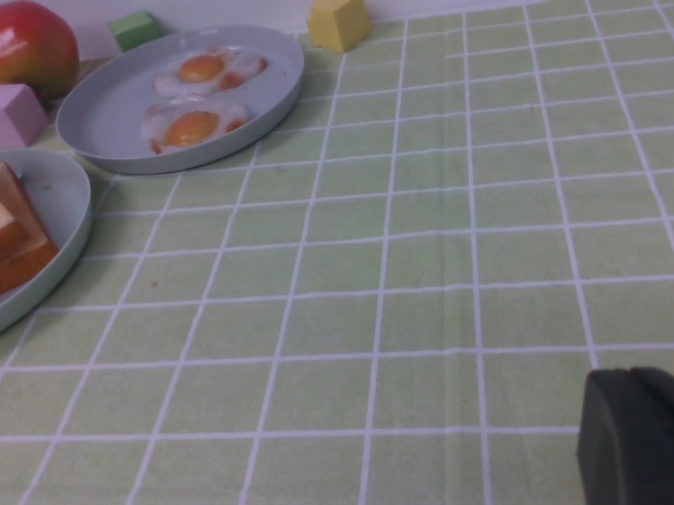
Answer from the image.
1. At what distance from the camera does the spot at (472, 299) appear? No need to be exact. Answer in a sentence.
It's roughly 306 mm from the lens.
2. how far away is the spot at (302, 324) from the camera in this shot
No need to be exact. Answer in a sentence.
The spot at (302, 324) sits about 317 mm away.
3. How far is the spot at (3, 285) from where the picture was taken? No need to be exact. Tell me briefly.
About 372 mm from the camera.
